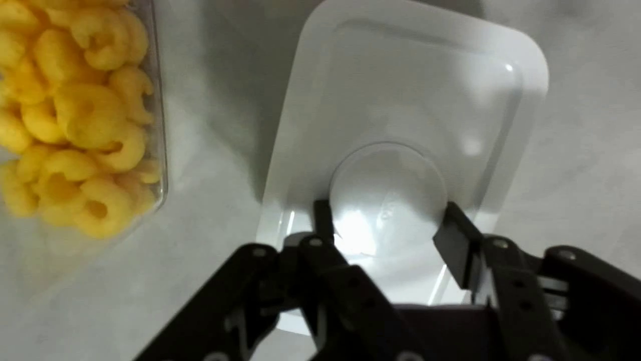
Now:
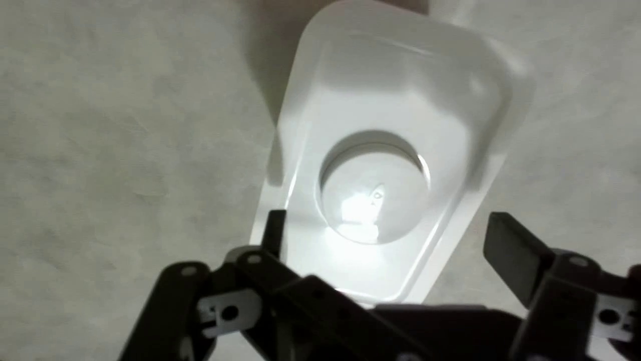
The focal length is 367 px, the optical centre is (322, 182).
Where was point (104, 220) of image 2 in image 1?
out of view
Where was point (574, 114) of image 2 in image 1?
out of view
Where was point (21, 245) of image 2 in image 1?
out of view
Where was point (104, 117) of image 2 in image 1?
out of view
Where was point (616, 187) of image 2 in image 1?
[550, 46]
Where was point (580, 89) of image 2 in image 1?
out of view
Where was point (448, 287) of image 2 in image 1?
hidden
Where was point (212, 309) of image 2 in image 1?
on the gripper
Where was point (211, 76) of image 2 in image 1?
out of view
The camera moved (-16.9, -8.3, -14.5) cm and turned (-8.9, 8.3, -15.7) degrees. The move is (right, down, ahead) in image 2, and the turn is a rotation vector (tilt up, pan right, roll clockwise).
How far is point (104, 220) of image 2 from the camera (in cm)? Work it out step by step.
Same point in image 1: out of view, so can't triangulate
Estimated depth ≈ 39.5 cm
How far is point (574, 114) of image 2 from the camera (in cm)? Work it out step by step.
Same point in image 1: out of view, so can't triangulate
Estimated depth ≈ 33.1 cm
